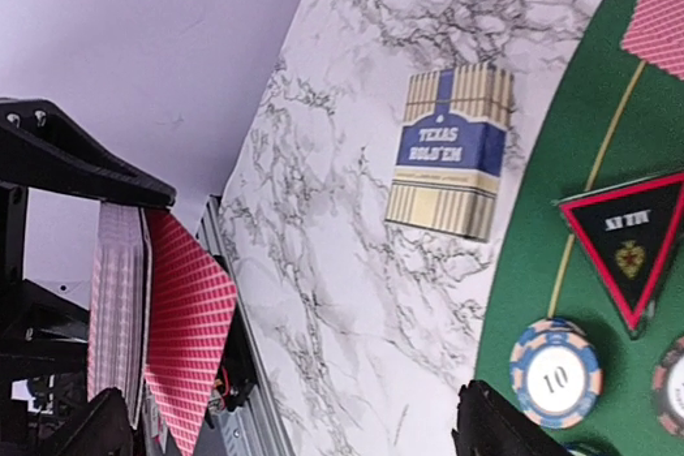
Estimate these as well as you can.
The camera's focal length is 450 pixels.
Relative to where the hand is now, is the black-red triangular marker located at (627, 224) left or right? Right.
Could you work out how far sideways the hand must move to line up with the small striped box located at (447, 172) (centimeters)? Right: 8.0 cm.
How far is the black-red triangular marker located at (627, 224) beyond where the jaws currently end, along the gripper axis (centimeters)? 5.3 cm.
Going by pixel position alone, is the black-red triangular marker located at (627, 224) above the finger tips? Yes.
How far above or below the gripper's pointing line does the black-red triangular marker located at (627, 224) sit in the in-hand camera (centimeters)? Up: 1.6 cm.
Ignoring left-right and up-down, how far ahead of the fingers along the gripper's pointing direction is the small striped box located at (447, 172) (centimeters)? 13.9 cm.
